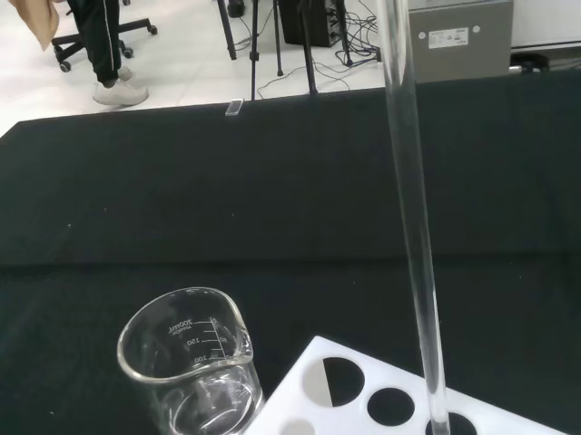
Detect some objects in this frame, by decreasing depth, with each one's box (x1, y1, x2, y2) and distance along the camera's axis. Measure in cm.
1. black office chair: [52, 0, 158, 72]; 339.1 cm
2. black tripod: [217, 0, 237, 60]; 304.1 cm
3. white shoe: [118, 66, 133, 82]; 298.7 cm
4. black computer case: [279, 0, 340, 47]; 286.3 cm
5. white shoe: [94, 80, 149, 106]; 277.6 cm
6. black tripod: [298, 0, 318, 95]; 239.7 cm
7. gray metal box: [409, 0, 514, 82]; 205.3 cm
8. black tripod: [250, 0, 283, 101]; 186.1 cm
9. clear glass beaker: [117, 287, 263, 435]; 35.0 cm
10. clear glass rod: [378, 0, 450, 435]; 15.5 cm

